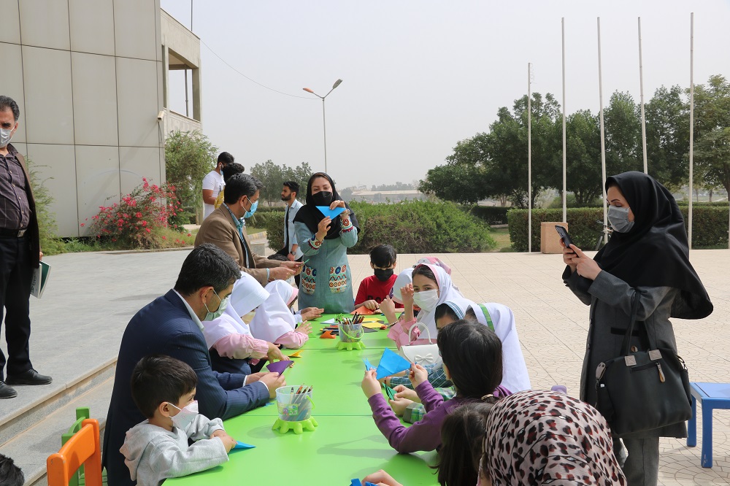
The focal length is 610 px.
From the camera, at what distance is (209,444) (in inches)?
78.0

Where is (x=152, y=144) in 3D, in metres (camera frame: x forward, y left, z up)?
(15.77, 5.54, 2.58)

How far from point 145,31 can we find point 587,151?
80.1ft

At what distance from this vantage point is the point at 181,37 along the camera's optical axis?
935 inches

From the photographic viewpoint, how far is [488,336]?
2.06 meters

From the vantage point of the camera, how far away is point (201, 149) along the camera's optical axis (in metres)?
23.0

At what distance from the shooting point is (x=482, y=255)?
57.4ft

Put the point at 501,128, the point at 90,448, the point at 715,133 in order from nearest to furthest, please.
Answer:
the point at 90,448 → the point at 715,133 → the point at 501,128

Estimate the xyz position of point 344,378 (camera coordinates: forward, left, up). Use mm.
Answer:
(2992, 103, -669)

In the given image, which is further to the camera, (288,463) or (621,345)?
(621,345)

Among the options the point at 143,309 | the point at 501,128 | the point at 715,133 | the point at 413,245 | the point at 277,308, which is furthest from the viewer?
the point at 501,128

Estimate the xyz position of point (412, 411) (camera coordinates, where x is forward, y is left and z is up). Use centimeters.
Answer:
(238, -19, -66)

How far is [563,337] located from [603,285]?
4553mm

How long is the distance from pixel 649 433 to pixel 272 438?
5.18 ft

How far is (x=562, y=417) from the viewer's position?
1081mm

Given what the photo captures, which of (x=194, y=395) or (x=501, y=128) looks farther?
(x=501, y=128)

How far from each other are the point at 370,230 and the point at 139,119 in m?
7.53

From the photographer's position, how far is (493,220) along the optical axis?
120ft

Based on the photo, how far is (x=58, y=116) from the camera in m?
14.4

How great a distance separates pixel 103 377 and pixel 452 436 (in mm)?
3682

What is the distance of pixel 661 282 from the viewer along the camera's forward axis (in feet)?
8.20

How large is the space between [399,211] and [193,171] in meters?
8.51

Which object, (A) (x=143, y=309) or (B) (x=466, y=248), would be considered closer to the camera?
(A) (x=143, y=309)
